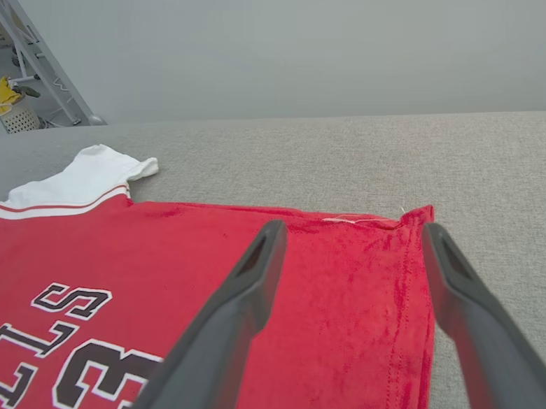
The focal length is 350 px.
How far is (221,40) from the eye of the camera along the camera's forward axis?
0.634 m

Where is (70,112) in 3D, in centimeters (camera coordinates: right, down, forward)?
(-83.3, -38.6, 158.3)

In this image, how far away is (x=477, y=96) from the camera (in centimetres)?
52.0

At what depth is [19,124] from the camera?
1.570 metres

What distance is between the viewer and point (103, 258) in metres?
0.315

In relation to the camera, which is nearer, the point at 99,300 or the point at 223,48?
the point at 99,300

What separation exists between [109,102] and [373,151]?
0.736 meters

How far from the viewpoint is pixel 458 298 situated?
71 millimetres

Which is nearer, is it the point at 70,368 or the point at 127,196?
the point at 70,368

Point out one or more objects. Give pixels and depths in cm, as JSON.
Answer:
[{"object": "garment", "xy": [187, 257], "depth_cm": 28.8}]

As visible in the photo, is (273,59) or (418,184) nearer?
(418,184)

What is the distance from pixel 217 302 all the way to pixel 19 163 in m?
0.539

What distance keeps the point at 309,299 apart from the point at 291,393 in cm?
5.8

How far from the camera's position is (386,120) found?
397 millimetres

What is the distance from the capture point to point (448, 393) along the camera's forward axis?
0.560 feet

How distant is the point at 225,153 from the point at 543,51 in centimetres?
48.2

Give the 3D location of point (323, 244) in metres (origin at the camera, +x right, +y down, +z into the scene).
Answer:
(0.038, 0.031, 0.260)

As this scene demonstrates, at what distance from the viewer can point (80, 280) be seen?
304mm
